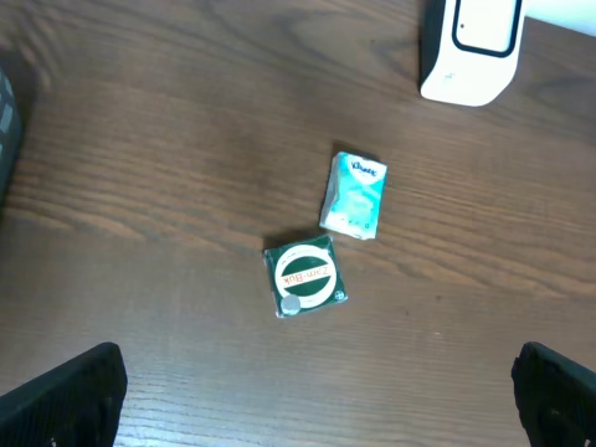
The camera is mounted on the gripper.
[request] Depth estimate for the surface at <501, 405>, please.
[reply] The surface at <501, 405> sits about 0.397 meters away.
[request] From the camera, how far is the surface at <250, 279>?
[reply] Looks like 0.378 meters.
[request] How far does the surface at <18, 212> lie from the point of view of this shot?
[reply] Roughly 0.354 meters from the viewpoint.
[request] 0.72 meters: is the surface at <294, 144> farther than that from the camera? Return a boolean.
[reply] false
